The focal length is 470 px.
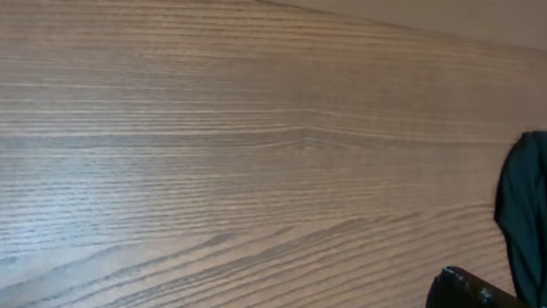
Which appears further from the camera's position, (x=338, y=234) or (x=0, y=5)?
(x=338, y=234)

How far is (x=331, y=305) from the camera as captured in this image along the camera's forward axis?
0.482m

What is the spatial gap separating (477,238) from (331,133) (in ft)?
0.838

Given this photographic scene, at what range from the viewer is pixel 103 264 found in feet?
1.188

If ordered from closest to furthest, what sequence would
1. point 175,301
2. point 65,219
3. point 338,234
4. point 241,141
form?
point 65,219, point 175,301, point 241,141, point 338,234

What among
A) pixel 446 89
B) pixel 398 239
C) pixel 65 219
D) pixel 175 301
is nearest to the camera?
pixel 65 219

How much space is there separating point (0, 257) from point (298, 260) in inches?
10.61

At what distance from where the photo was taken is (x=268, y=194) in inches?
18.54

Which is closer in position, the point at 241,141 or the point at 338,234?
the point at 241,141

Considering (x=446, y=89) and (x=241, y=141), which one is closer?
(x=241, y=141)

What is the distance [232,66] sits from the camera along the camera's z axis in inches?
19.06

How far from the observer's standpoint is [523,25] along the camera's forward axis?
0.747 metres

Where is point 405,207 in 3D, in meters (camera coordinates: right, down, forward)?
(0.154, 0.062, 0.581)

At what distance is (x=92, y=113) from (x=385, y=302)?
1.186 ft

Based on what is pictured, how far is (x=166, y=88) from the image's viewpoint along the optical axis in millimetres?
433

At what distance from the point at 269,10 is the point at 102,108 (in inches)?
9.52

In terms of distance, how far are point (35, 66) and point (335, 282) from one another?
354 mm

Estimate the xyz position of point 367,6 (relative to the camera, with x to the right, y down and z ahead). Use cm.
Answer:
(11.7, -18.7, 59.4)

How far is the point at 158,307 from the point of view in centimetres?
38.0

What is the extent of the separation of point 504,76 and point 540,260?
0.292 metres

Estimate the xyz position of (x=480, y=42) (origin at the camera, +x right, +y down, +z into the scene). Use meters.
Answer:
(0.332, -0.182, 0.788)

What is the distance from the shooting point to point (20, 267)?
1.070 ft

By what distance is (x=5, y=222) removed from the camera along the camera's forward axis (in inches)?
12.84
